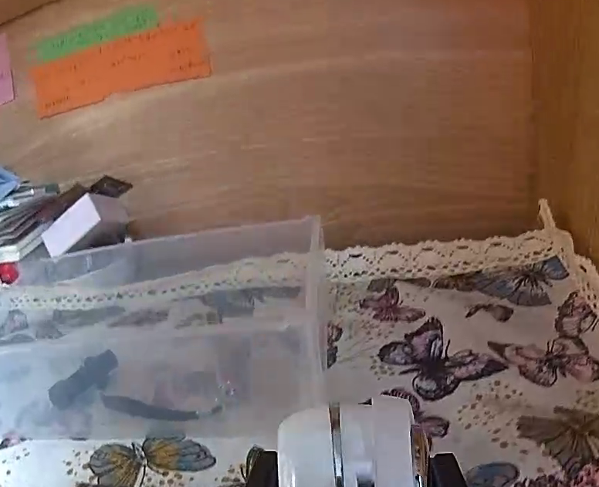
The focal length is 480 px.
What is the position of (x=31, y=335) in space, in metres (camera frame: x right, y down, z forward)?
(-0.255, 0.072, 0.395)

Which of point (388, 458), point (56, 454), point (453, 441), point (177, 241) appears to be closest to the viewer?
point (388, 458)

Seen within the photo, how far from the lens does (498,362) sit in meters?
0.27

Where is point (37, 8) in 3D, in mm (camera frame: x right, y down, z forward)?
(-288, -275, 423)

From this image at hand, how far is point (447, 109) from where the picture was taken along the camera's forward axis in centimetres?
44.3

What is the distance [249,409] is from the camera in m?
0.24

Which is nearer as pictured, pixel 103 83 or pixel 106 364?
pixel 106 364

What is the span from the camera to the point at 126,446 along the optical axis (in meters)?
0.25

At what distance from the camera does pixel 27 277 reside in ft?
1.18

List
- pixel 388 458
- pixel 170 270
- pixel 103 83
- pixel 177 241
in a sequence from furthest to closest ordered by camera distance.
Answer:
pixel 103 83 > pixel 170 270 > pixel 177 241 > pixel 388 458

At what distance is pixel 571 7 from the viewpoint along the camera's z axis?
1.001ft

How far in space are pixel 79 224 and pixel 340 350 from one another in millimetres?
290

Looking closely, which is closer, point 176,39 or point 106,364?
point 106,364

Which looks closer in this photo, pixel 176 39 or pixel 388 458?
pixel 388 458

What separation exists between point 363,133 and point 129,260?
9.77 inches

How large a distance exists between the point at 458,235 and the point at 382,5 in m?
0.25

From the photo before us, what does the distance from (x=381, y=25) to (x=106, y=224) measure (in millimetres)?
325

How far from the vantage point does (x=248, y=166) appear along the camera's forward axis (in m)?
0.48

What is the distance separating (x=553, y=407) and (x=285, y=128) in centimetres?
35.1

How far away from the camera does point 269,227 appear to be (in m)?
0.37

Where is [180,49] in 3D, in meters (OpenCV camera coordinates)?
(-0.121, -0.200, 0.445)

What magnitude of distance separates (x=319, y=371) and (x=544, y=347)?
0.532 feet

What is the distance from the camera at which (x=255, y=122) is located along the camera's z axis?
46.7cm
